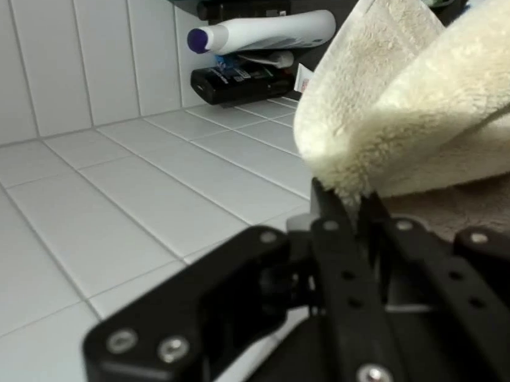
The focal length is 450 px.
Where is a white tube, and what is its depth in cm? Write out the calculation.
Location: (296, 31)
Endpoints: (259, 18), (263, 49)
Size in the image = sqrt((263 - 259)^2 + (49 - 18)^2) = 31 px
Real size: about 4.3 cm
Distance from the camera = focal length * real size / size in the image = 450 * 4.3 / 31 = 62.4 cm
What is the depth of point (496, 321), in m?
0.083
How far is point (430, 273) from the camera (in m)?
0.099
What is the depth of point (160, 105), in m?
0.695
